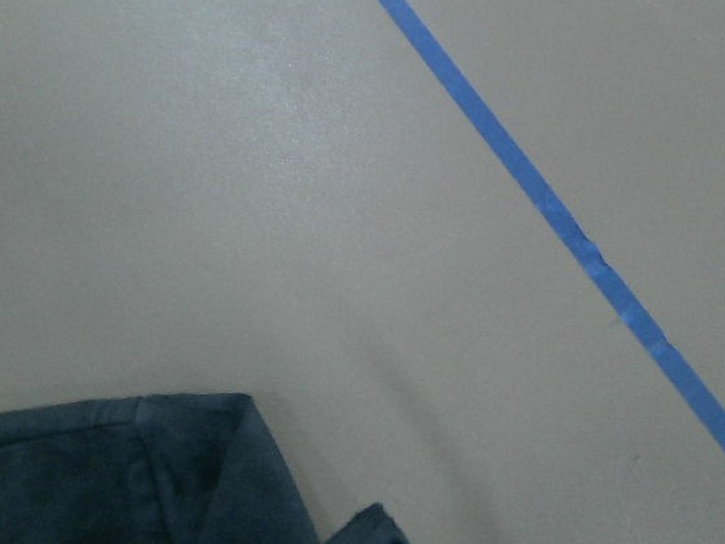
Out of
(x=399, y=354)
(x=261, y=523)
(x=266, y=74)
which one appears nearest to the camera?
(x=261, y=523)

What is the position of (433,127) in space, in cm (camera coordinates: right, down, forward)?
(2.9, -6.0, 25.2)

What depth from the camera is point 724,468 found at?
23.0 centimetres

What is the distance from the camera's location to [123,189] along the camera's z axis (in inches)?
9.57

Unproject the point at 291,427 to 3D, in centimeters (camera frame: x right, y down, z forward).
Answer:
(-2.6, 5.8, 22.8)

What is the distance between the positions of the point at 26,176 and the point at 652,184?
0.255 metres

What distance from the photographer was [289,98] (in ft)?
0.829

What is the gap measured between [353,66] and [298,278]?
9.4cm

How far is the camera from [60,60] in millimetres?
253

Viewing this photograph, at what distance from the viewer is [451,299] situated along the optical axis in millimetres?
239

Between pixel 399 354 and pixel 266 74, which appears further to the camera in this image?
pixel 266 74

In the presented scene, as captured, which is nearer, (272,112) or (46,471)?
(46,471)

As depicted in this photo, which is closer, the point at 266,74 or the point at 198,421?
the point at 198,421

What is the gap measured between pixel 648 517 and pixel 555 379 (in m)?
0.059

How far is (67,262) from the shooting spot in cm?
23.7

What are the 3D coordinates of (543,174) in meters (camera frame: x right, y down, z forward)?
(0.074, -0.040, 0.249)

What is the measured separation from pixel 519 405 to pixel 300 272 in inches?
3.87

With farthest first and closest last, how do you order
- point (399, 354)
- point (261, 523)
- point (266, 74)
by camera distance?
point (266, 74), point (399, 354), point (261, 523)

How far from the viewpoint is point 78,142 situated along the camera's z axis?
0.807 ft

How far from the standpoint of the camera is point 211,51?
0.256 meters

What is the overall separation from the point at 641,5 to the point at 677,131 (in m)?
0.060

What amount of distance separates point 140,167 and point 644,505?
9.20 inches

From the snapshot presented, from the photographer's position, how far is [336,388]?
0.231 meters
